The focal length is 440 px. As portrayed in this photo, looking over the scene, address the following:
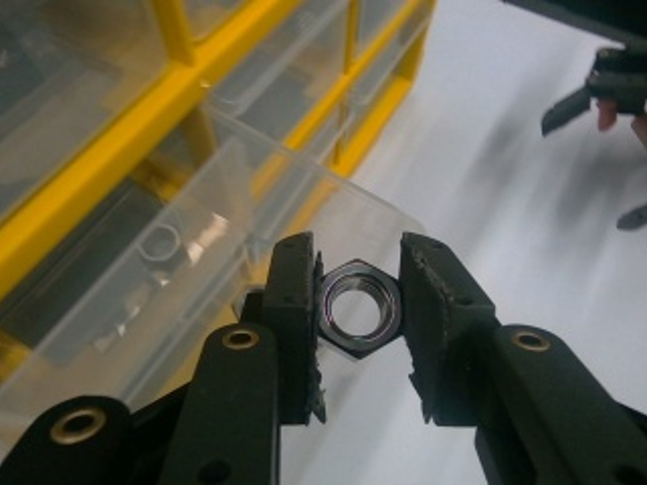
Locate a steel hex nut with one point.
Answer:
(356,310)

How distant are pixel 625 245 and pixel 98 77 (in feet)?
1.34

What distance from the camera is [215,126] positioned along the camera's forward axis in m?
0.17

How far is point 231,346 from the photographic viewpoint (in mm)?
69

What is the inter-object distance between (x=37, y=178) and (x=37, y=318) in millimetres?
129

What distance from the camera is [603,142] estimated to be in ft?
1.38

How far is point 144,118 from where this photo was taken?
139 millimetres

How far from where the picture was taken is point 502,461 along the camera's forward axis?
0.06 meters

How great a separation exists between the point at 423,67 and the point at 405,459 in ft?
1.21

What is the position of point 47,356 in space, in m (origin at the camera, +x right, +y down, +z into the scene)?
(-0.080, 0.033, 0.125)

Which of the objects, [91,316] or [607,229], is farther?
[607,229]

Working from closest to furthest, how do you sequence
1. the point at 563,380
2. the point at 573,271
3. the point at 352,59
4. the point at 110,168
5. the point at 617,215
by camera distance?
the point at 563,380
the point at 110,168
the point at 352,59
the point at 573,271
the point at 617,215

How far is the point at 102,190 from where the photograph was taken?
13.4 centimetres

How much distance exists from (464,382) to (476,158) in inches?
14.24

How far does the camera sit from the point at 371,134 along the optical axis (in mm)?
386

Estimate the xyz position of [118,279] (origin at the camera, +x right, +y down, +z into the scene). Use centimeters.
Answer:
(-6.5, 1.2, 13.7)

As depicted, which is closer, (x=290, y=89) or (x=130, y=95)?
(x=130, y=95)

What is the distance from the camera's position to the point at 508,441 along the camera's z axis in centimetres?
6.5
